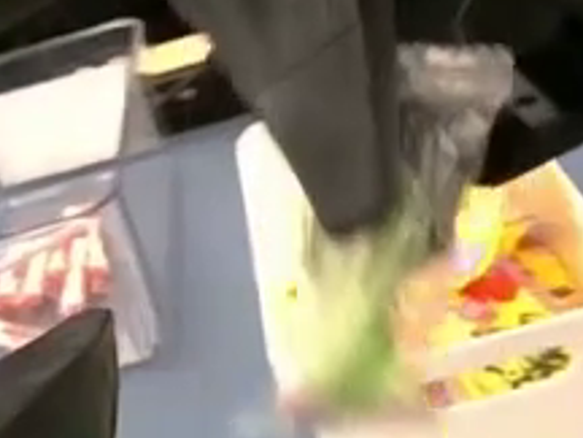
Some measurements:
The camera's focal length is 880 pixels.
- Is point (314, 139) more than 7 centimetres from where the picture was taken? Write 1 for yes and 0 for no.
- 1
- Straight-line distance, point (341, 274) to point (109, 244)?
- ~25.9 centimetres.
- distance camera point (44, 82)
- ~57.9 centimetres.
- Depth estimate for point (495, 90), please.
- ~17.5 centimetres.
